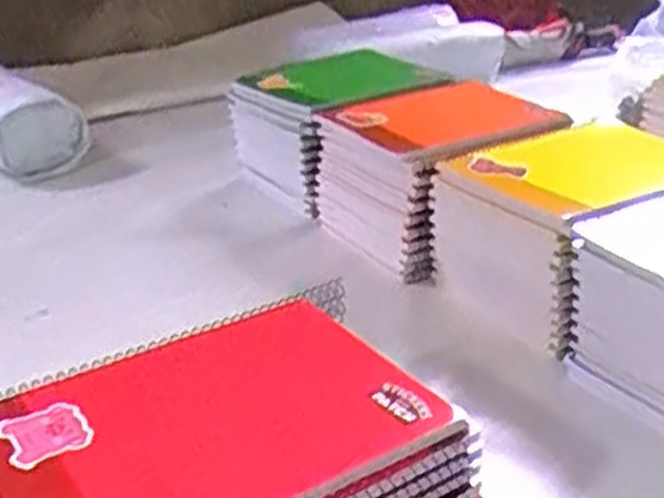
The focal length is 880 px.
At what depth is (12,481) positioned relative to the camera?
469mm

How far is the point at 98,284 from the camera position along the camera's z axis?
3.508ft

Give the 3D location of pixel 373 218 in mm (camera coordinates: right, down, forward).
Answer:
(40, -29, 834)

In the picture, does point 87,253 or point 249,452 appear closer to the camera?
point 249,452

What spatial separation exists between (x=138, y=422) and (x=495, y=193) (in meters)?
0.332

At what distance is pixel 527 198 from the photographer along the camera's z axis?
0.679m

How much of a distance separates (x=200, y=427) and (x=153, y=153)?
0.599m

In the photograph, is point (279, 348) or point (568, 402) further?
point (568, 402)

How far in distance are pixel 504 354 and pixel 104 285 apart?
0.565 meters

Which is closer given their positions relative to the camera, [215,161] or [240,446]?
[240,446]

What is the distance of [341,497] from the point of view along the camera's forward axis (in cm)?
37.8

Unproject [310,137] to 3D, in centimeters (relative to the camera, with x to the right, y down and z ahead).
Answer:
(-2.1, -10.7, 84.6)

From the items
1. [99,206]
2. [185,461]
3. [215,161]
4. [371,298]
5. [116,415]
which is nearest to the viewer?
[116,415]

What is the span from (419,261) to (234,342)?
0.937 feet

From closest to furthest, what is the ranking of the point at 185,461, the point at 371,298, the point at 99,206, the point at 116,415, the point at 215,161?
the point at 116,415 → the point at 185,461 → the point at 371,298 → the point at 99,206 → the point at 215,161

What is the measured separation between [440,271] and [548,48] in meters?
0.749

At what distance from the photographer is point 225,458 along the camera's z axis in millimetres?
572

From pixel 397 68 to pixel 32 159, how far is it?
43.6 centimetres

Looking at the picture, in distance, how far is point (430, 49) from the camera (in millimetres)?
1284

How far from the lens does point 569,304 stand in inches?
24.82

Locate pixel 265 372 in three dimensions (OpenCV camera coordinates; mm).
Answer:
(-41, 75, 539)

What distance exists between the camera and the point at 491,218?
27.65 inches

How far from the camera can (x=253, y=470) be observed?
581mm
